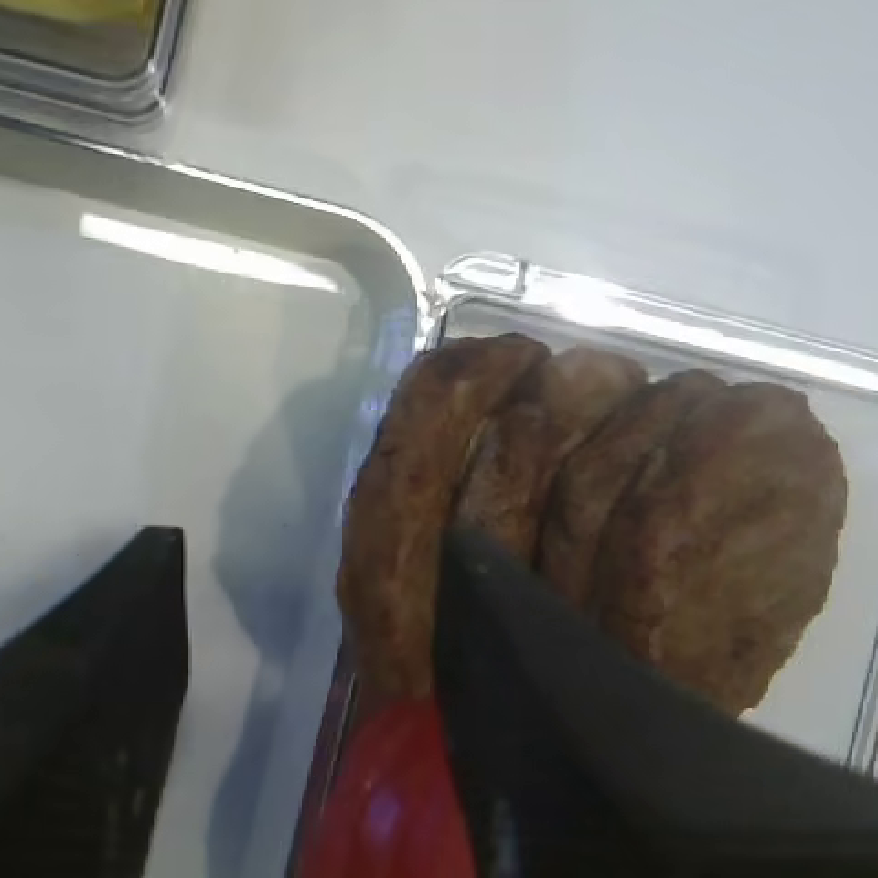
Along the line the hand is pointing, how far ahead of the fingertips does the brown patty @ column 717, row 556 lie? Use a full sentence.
The fingertips would draw level with the brown patty @ column 717, row 556 after a forward move of 8.7cm.

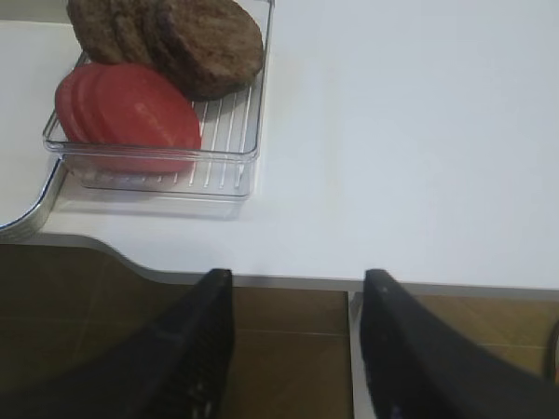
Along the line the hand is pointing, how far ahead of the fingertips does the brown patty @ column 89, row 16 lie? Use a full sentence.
The fingertips would draw level with the brown patty @ column 89, row 16 after a forward move of 25.6cm.

